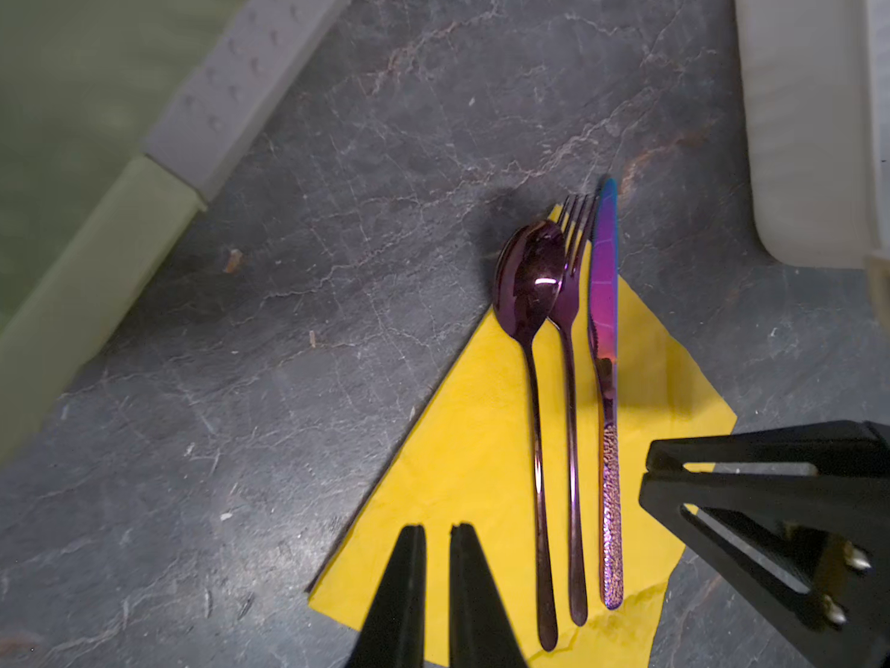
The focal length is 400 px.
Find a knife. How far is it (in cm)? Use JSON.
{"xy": [602, 272], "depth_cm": 21.1}
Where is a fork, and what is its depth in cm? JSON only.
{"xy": [578, 211], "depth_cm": 21.1}
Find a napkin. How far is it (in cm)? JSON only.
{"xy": [457, 475], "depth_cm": 19.0}
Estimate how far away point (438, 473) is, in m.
0.186
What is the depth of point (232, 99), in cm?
7.3
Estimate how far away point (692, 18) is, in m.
0.236
